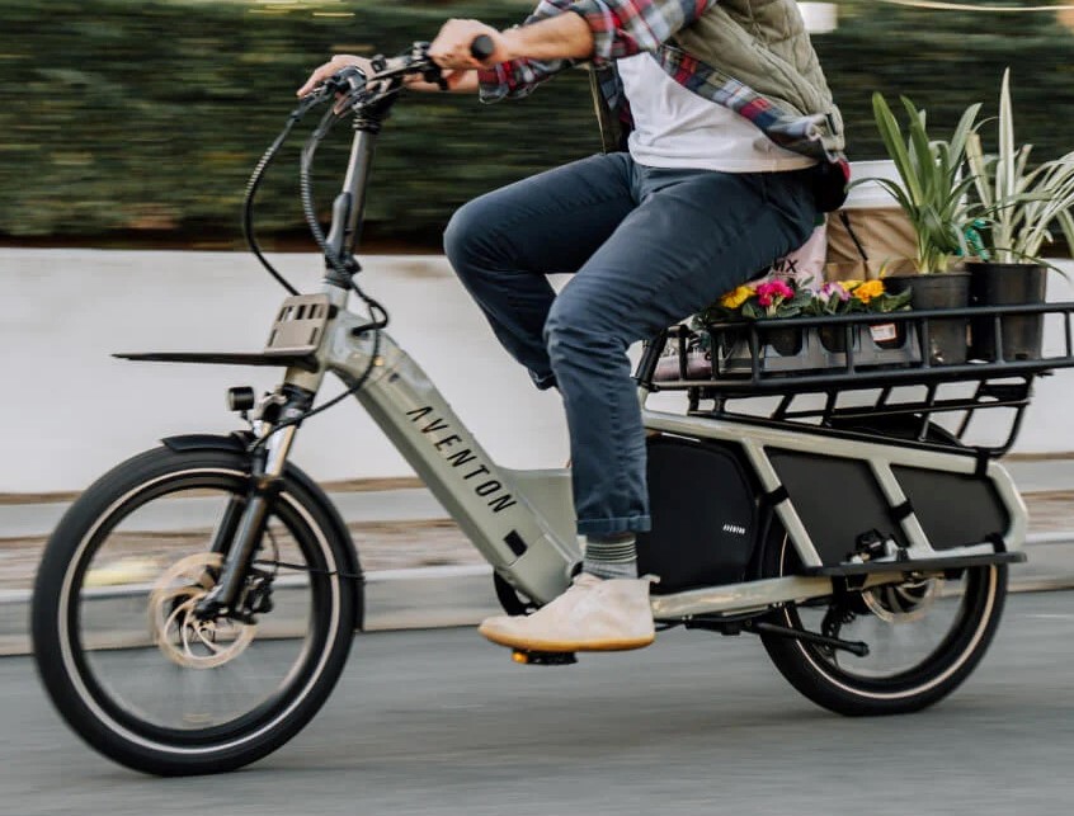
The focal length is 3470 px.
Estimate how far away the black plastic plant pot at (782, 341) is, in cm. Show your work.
Edge pixels: (762, 341), (802, 341)
Real size ≈ 8.8 cm
Size in the image = 802 − 762 = 40 px
Distance = focal length × real size / size in the image = 3470 × 8.8 / 40 = 763.4 cm
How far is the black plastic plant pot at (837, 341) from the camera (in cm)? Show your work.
Edge pixels: (817, 332), (857, 333)
Real size ≈ 9.0 cm
Size in the image = √((857 − 817)² + (333 − 332)²) = 40 px
Distance = focal length × real size / size in the image = 3470 × 9.0 / 40 = 780.8 cm
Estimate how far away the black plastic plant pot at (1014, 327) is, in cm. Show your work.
Edge pixels: (1007, 263), (1007, 360)
Real size ≈ 22.4 cm
Size in the image = 360 − 263 = 97 px
Distance = focal length × real size / size in the image = 3470 × 22.4 / 97 = 801.3 cm
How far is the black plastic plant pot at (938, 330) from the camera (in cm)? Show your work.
Edge pixels: (931, 273), (932, 364)
Real size ≈ 20.7 cm
Size in the image = √((932 − 931)² + (364 − 273)²) = 91 px
Distance = focal length × real size / size in the image = 3470 × 20.7 / 91 = 789.3 cm
